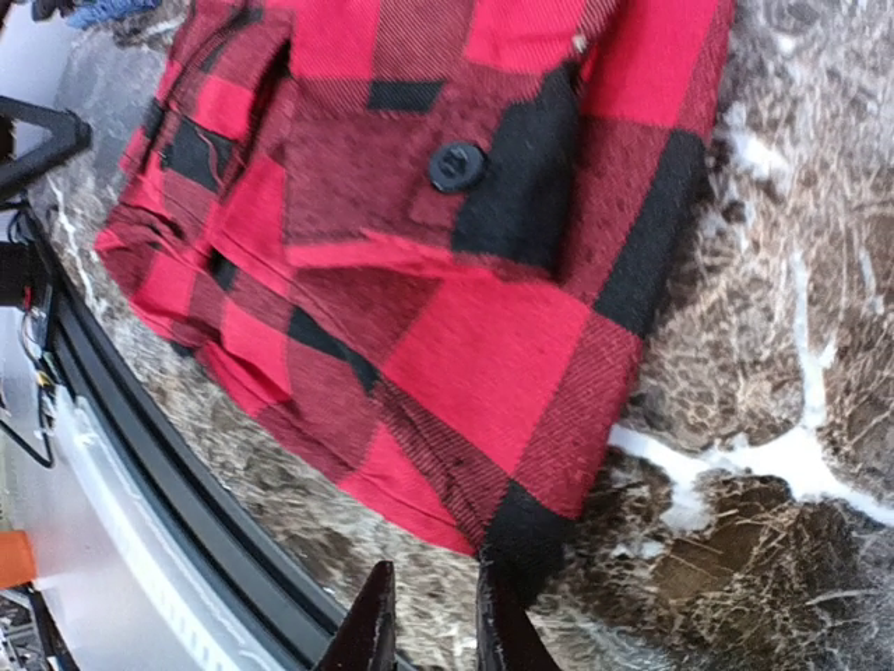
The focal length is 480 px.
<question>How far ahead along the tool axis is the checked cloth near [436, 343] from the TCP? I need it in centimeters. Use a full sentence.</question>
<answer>The along-axis distance from the fingertips to the checked cloth works out to 3.5 cm.</answer>
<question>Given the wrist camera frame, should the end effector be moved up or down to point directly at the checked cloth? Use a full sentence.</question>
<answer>In the camera picture, the vertical way to aim at the checked cloth is up.</answer>
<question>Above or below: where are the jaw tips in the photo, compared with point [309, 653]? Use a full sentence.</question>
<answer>In the photo, the jaw tips are above point [309, 653].</answer>
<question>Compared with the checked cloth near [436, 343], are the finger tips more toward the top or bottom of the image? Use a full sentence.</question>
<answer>The finger tips are closer to the bottom edge than the checked cloth near [436, 343].</answer>
